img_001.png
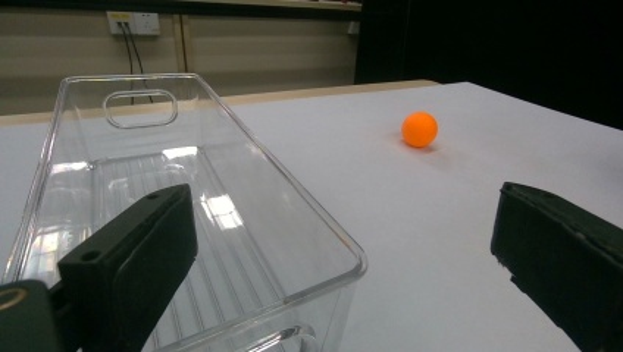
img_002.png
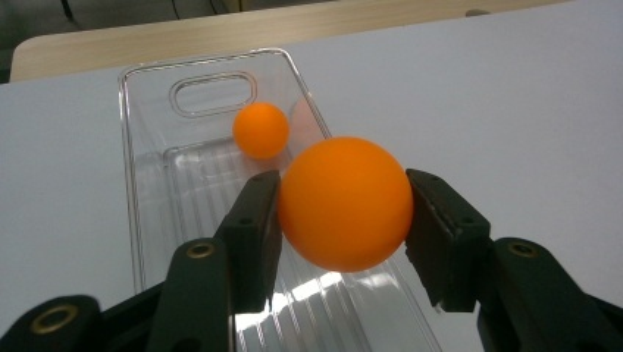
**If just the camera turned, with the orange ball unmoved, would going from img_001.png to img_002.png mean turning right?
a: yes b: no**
a

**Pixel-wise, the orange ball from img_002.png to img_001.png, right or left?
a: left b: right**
b

